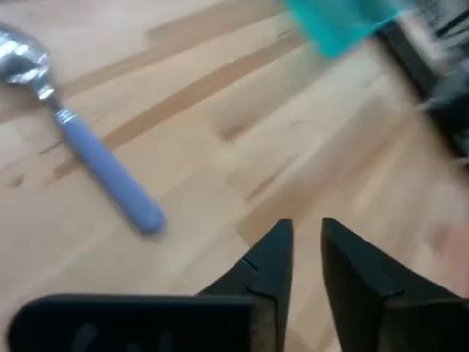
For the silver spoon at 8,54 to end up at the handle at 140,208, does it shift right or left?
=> right
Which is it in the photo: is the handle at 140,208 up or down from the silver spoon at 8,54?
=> down
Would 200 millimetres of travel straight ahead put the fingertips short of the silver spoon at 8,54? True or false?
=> False.
